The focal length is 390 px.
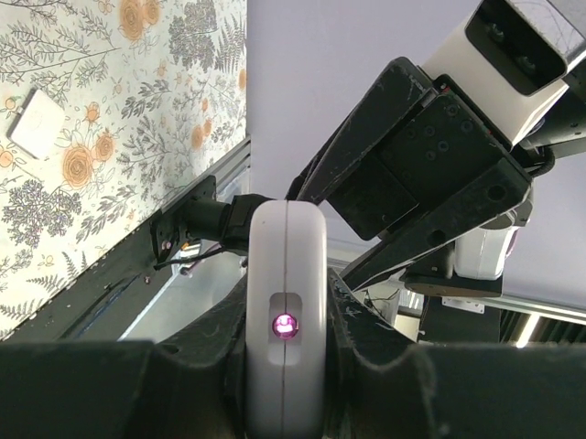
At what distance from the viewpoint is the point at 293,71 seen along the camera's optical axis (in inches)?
31.23

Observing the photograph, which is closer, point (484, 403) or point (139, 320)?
point (484, 403)

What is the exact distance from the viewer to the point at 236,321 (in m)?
0.094

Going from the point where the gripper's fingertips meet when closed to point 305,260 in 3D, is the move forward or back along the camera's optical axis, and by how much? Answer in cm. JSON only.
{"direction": "back", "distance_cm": 6.9}

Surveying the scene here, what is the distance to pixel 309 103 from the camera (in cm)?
81.6

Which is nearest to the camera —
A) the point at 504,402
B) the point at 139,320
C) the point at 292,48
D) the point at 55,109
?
the point at 504,402

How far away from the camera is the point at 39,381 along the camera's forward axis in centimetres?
3.2

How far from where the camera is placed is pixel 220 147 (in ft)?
2.376

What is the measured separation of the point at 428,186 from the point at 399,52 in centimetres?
62.1

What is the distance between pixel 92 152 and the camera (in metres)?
0.397

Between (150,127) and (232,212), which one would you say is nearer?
(150,127)

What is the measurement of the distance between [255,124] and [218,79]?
0.682ft

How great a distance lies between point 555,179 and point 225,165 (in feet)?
2.143

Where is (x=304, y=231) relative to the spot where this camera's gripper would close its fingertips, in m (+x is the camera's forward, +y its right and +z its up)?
(-0.068, 0.002, 0.018)

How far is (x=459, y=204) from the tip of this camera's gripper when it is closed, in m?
0.088

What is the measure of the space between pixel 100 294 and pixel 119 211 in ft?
0.312

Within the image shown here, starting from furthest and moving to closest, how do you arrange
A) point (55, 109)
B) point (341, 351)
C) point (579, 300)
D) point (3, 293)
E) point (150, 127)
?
point (579, 300) → point (150, 127) → point (55, 109) → point (3, 293) → point (341, 351)

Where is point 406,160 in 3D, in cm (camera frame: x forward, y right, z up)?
(20.1, 5.9, 3.0)

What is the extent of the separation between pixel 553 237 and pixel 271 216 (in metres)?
0.931

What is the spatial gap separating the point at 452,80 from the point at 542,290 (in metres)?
0.891

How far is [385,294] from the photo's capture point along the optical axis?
1118mm

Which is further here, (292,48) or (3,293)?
(292,48)

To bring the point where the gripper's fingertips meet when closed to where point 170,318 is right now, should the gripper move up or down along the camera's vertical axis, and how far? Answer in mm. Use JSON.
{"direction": "down", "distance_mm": 138}

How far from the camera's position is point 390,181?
21.3cm

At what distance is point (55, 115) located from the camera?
344 millimetres

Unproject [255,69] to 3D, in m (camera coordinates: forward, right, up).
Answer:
(0.809, -0.077, 0.306)

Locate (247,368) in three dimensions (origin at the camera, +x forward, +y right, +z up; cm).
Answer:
(7.8, -0.9, -3.0)
